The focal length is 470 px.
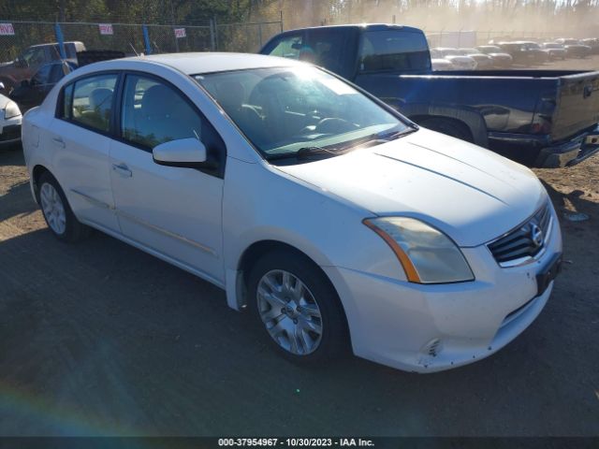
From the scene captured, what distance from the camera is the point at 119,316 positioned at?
3330 mm

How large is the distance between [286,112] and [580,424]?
2.46 m

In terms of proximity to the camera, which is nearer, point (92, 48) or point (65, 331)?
point (65, 331)

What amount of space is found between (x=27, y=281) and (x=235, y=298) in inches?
81.4

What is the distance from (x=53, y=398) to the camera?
259cm

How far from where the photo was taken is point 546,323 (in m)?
3.10

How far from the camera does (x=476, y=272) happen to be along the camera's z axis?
86.3 inches

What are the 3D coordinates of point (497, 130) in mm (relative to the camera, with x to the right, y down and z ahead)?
(2010, -955, 4777)

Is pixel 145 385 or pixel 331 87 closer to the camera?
pixel 145 385

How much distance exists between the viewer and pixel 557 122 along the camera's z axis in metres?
4.48

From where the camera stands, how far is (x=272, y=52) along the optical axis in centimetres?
664

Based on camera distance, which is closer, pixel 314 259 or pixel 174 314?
pixel 314 259

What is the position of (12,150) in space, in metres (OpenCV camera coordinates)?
(-5.42, -1.41, 8.89)

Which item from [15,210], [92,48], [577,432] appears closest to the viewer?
[577,432]

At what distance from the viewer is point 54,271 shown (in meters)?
4.00

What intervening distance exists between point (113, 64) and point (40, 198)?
1.83 meters

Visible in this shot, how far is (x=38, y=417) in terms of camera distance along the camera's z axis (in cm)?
248

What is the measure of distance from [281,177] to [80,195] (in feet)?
7.57

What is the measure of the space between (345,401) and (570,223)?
11.2 ft

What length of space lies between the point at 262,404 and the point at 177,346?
786 millimetres

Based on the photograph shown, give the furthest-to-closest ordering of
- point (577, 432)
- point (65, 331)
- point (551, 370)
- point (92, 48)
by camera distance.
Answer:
point (92, 48) > point (65, 331) > point (551, 370) > point (577, 432)

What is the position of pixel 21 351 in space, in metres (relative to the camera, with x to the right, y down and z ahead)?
(-1.77, 0.81, 2.99)

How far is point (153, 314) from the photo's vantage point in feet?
11.0
